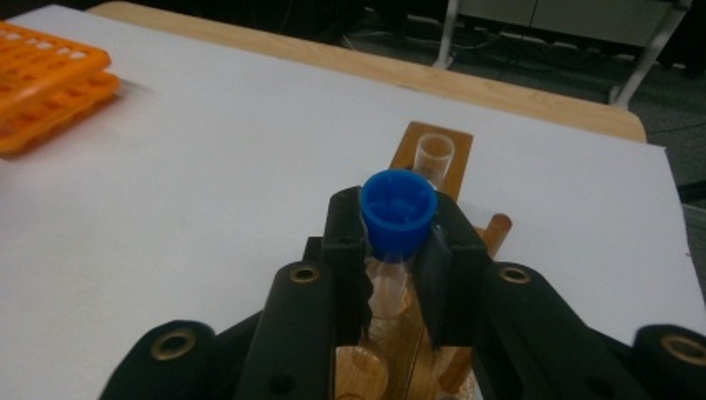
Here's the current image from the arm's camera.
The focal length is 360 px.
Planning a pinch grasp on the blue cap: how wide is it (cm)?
That'd be about 1.7cm.

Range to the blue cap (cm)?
The blue cap sits about 9.6cm away.

